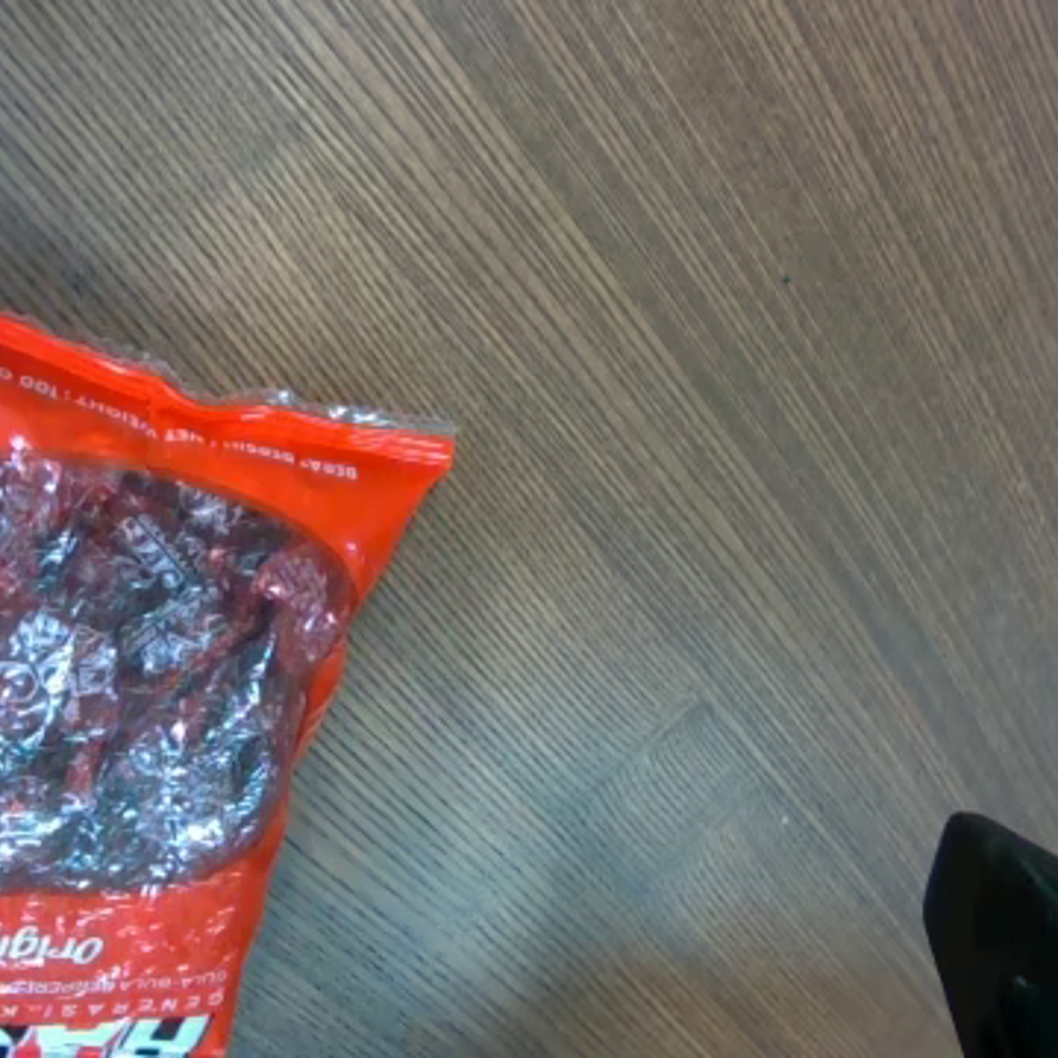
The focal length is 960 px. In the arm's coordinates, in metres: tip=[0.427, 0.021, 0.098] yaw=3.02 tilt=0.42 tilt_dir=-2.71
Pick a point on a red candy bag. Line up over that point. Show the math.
Red candy bag: at (83, 545)
Spot straight below the gripper: (284, 615)
Error right in the picture ≈ -0.032 m
Error up in the picture ≈ 0.017 m
Picture right, in the arm's axes = (cos(yaw), sin(yaw)) = (cos(3.02), sin(3.02)) = (-0.993, 0.121)
Picture up, in the arm's axes = (-sin(yaw), cos(yaw)) = (-0.121, -0.993)
Move = error right × picture right + error up × picture up = -0.032 × (-0.993, 0.121) + 0.017 × (-0.121, -0.993) = (0.030, -0.021) m
Goal = tip + move = (0.427, 0.021) + (0.030, -0.021) = (0.457, 0.000) m
Length of the move = √(0.030² + (-0.021)²) = 0.037 m
Lined up before moving (within 0.02 m)? 0.037 ≥ 0.02, so no
